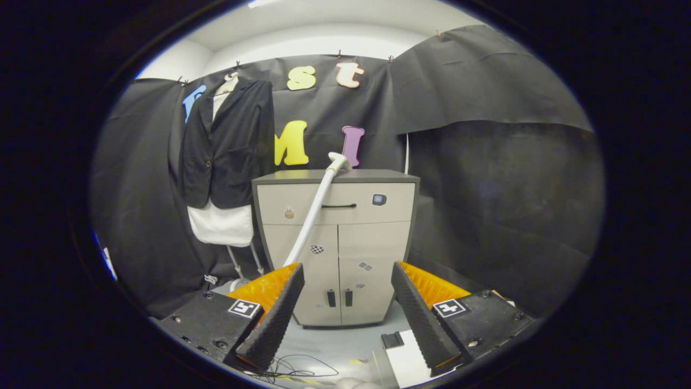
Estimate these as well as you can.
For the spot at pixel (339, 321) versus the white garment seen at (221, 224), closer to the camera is the white garment seen at (221, 224).
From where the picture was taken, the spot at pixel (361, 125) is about 1.063 m away.
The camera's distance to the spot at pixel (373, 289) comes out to 0.657 m.
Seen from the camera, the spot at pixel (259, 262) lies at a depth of 0.808 m.
